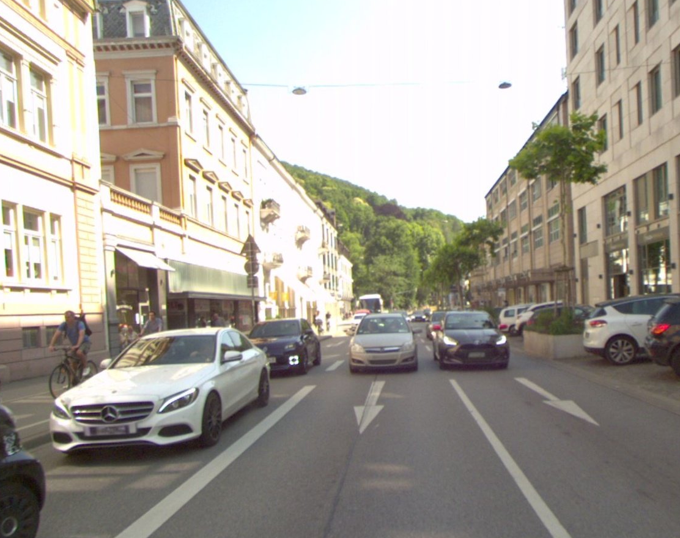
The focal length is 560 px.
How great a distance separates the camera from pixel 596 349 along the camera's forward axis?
42.2ft

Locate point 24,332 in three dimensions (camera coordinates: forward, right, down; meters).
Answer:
(16.19, -8.52, 1.81)

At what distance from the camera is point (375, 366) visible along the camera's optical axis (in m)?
12.8

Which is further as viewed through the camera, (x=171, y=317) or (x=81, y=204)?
(x=171, y=317)

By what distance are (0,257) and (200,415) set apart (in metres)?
11.5

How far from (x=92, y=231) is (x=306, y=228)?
3760 cm

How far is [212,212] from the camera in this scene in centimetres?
3275

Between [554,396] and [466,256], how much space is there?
36.5m

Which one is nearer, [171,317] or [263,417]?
[263,417]

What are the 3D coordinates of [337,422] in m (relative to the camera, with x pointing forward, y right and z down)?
(8.33, -0.01, 2.34)

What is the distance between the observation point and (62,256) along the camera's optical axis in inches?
717

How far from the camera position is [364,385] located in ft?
40.2

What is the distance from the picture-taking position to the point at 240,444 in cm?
743

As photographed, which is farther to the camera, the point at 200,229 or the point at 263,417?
the point at 200,229

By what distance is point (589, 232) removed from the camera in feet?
123

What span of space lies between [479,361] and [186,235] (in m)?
17.9

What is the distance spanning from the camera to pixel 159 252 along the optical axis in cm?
2449

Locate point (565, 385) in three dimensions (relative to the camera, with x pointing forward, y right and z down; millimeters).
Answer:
(11064, 4780, 2441)

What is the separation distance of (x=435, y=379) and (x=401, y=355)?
142 cm

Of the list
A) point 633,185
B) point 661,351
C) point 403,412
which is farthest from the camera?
point 633,185

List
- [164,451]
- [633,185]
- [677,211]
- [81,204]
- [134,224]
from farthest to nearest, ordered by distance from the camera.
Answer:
[633,185], [677,211], [134,224], [81,204], [164,451]

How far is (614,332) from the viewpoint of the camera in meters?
12.7

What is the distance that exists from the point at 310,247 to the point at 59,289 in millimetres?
47219
